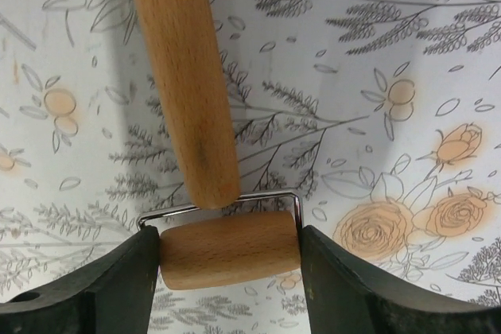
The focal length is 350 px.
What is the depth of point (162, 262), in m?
0.15
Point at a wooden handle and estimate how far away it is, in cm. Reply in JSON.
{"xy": [175, 14], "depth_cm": 10.6}
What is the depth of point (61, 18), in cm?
12.4
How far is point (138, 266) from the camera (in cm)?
12.0
